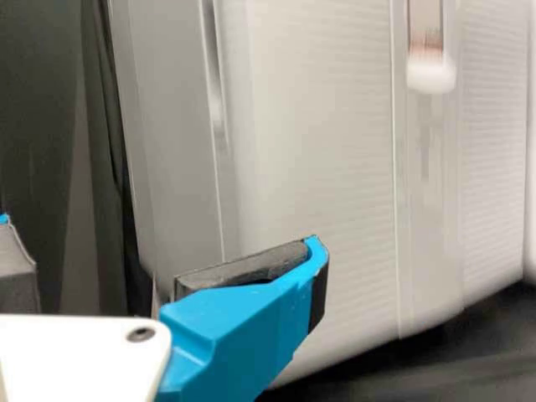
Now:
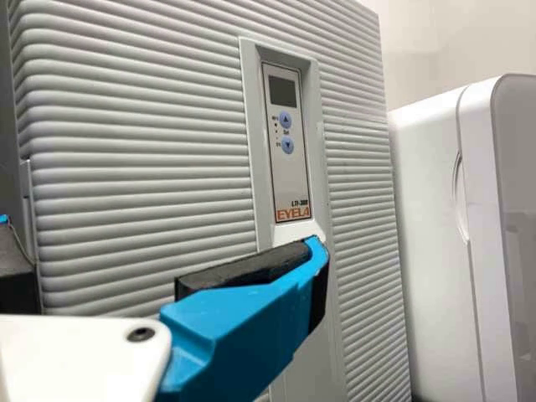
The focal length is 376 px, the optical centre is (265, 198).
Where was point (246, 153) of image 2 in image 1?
out of view
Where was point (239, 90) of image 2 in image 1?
out of view
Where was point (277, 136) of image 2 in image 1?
out of view
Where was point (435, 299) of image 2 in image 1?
out of view
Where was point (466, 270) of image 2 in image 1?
out of view
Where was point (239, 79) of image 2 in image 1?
out of view
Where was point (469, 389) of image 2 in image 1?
out of view
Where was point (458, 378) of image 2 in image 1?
out of view
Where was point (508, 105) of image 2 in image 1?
out of view
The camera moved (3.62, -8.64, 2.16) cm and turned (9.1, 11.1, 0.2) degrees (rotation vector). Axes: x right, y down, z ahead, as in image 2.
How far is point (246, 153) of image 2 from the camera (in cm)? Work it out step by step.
In image 1: out of view, so can't triangulate
Depth ≈ 24.3 cm
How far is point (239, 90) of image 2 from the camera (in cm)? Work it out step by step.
In image 1: out of view, so can't triangulate
Depth ≈ 24.2 cm
